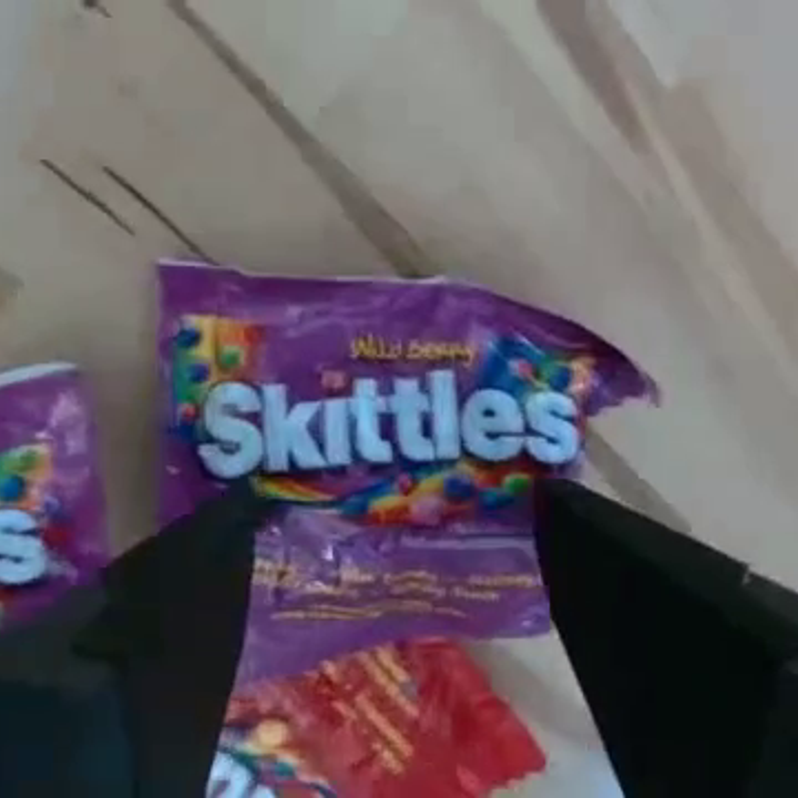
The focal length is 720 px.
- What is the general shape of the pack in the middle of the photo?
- It is roughly rectangular, with a corner at the upper right that sticks out to a point.
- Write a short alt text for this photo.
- A gripper's dark fingers reach toward candy packs lying on a wooden surface.
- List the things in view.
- two purple Skittles packs, a red pack, black gripper fingers, a wooden surface
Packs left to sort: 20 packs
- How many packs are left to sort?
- There are 20 packs left to sort.
- How much further along its pointing direction must the tool tip go to reach the level of the red pack at (x=371, y=732)?
- About 7 mm
